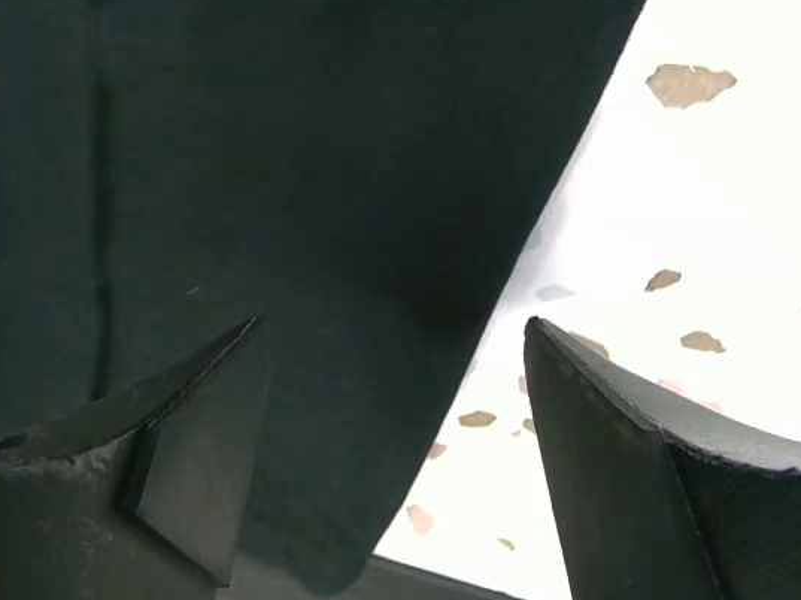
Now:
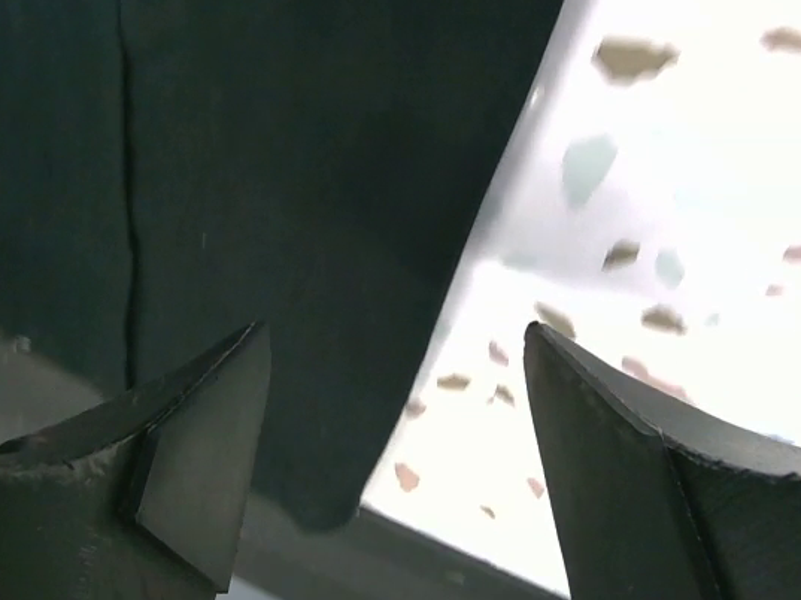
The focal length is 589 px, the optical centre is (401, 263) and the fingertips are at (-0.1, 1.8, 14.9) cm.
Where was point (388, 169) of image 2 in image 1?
[422, 202]
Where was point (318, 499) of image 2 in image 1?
[329, 559]
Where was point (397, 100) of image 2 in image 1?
[436, 129]
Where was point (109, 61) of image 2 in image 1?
[79, 90]
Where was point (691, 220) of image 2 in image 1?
[734, 242]
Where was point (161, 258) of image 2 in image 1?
[139, 314]
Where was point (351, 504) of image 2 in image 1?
[364, 558]
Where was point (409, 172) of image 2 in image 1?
[447, 204]
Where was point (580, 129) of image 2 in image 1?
[628, 156]
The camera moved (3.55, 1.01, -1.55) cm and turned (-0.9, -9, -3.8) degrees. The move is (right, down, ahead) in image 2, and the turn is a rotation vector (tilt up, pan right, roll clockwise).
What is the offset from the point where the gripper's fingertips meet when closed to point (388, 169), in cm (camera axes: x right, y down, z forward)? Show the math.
Match in image 1: (422, 202)
Lens distortion: small
With the camera's turn undone = (422, 202) rotated by (0.9, 9, 3.8) degrees = (520, 196)
Shift in x = 520 - 388 = 132 px
Pixels from centre = 520 - 401 = 119 px
Depth = (focal length * move right - pixels from centre * move ahead) / shift = (589 * 3.55 - 119 * (-1.55)) / 132 = (2090.95 - (-184.45)) / 132 = 2275.4 / 132 = 17.2 cm
Right of the camera = (x - centre x) * depth / focal length = (388 - 401) * 17.2 / 589 = -0.4 cm
Down from the camera = (y - centre y) * depth / focal length = (169 - 263) * 17.2 / 589 = -2.7 cm
Offset = (right, down, depth) - fingertips = (-0.4, -2.7, 17.2) - (-0.1, 1.8, 14.9) = (-0.3, -4.5, 2.3) cm
Between the fingers? no
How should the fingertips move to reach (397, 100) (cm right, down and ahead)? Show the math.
Match in image 1: (436, 129)
Lens distortion: small
With the camera's turn undone = (436, 129) rotated by (0.9, 9, 3.8) degrees = (540, 122)
Shift in x = 540 - 397 = 143 px
Pixels from centre = 540 - 401 = 139 px
Depth = (focal length * move right - pixels from centre * move ahead) / shift = (589 * 3.55 - 139 * (-1.55)) / 143 = (2090.95 - (-215.45)) / 143 = 2306.4 / 143 = 16.1 cm
Right of the camera = (x - centre x) * depth / focal length = (397 - 401) * 16.1 / 589 = -0.1 cm
Down from the camera = (y - centre y) * depth / focal length = (100 - 263) * 16.1 / 589 = -4.5 cm
Offset = (right, down, depth) - fingertips = (-0.1, -4.5, 16.1) - (-0.1, 1.8, 14.9) = (0.0, -6.3, 1.2) cm
Between the fingers? no
